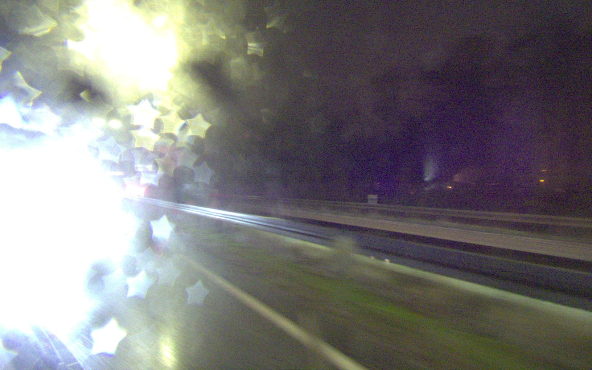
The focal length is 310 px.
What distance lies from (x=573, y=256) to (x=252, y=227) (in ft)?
24.6

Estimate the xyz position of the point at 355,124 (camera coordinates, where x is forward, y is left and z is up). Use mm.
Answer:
(55441, -11489, 10399)

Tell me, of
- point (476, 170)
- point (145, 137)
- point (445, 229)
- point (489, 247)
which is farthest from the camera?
point (476, 170)

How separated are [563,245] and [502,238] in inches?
61.7

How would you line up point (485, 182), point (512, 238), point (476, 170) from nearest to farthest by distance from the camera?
point (512, 238)
point (476, 170)
point (485, 182)

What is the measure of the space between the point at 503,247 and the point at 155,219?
39.9 ft

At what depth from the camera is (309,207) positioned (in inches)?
894

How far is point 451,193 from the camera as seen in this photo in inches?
808

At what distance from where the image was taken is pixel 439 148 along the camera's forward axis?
2790cm

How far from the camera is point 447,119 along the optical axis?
24788 millimetres

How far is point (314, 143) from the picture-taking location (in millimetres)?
28065

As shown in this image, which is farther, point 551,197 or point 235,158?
point 235,158

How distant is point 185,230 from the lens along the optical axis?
31.5 ft

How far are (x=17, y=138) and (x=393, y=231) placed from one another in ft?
199

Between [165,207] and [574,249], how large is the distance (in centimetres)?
1450

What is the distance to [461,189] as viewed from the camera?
20094 millimetres

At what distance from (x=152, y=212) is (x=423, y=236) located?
12325 mm

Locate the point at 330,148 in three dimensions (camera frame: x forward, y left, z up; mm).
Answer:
(32161, -4103, 3606)

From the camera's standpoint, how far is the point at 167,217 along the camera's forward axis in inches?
508

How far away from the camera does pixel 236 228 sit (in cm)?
807

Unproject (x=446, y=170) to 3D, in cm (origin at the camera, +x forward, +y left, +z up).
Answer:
(2592, -1304, 114)

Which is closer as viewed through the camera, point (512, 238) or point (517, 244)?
point (517, 244)

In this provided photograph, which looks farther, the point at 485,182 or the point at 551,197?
the point at 485,182
